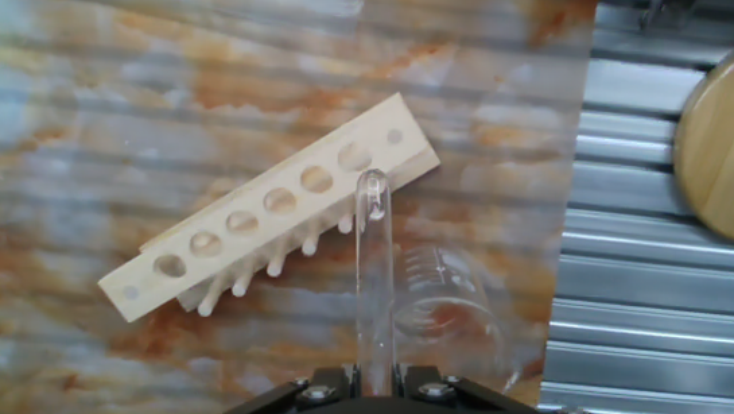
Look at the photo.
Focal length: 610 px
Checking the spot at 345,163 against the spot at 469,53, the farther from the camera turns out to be the spot at 469,53.
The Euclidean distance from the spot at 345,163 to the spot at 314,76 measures 10 cm.
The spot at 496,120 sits 46 cm from the camera.
